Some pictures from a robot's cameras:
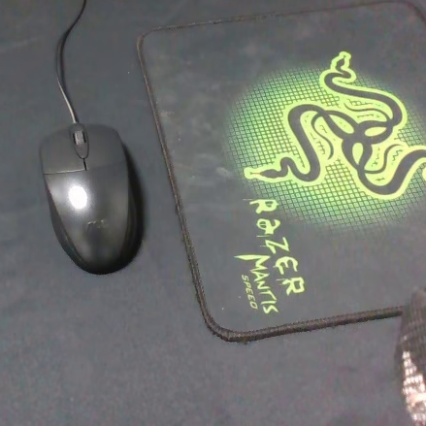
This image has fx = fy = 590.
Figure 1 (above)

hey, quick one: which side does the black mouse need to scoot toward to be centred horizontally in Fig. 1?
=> right
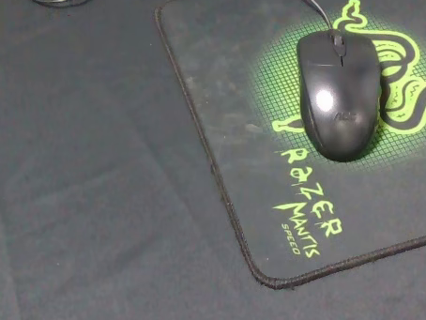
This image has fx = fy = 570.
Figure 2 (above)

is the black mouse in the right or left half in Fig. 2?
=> right
